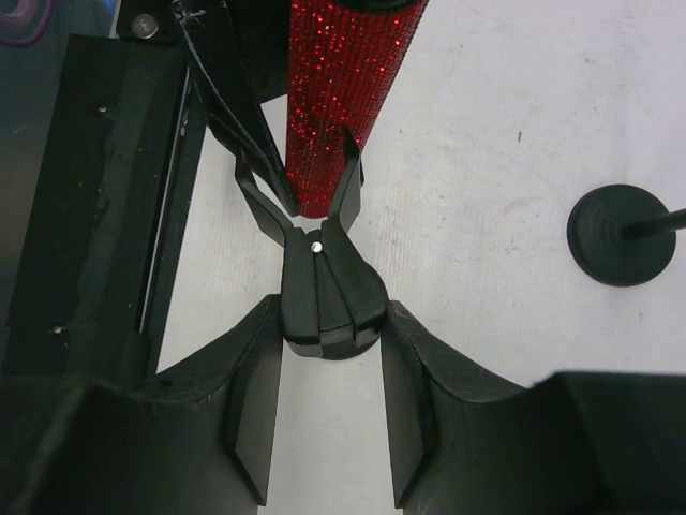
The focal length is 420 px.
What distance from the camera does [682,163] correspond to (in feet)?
1.51

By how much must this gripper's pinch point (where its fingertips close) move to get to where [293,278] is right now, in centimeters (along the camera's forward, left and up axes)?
(-0.6, 1.3, 1.1)

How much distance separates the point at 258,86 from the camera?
0.25m

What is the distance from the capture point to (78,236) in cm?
44.9

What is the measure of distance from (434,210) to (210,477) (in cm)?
41.5

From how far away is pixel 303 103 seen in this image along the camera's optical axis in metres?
0.17

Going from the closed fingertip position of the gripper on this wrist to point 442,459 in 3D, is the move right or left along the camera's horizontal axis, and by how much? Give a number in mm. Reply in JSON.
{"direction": "right", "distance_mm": 19}

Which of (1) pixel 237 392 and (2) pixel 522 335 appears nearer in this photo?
(1) pixel 237 392

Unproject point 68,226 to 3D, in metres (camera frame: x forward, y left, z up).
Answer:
(0.450, 0.294, 0.031)

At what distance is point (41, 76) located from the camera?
47.3cm

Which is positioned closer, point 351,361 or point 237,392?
point 237,392

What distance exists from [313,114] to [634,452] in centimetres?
16.7

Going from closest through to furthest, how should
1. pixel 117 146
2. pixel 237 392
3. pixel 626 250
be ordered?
pixel 237 392, pixel 626 250, pixel 117 146

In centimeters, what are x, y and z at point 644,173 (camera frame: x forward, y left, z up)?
(45.9, -33.4, 9.1)

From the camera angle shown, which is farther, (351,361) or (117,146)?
(117,146)

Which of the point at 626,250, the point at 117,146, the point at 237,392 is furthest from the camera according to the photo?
the point at 117,146

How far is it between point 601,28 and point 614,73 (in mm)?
56

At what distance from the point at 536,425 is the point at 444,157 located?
449mm

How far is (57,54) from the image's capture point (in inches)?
18.75

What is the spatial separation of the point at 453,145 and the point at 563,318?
0.22 meters

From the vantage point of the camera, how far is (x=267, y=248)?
44.9 centimetres

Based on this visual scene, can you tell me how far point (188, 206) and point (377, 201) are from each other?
20.6 centimetres

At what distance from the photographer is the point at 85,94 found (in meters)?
0.47

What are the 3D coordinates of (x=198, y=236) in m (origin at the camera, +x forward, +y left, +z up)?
(0.451, 0.152, 0.021)

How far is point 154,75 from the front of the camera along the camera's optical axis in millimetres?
472

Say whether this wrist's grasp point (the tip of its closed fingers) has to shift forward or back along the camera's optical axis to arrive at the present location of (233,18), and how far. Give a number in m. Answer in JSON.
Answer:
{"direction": "forward", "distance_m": 0.047}

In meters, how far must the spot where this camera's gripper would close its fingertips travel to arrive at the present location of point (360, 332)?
0.02
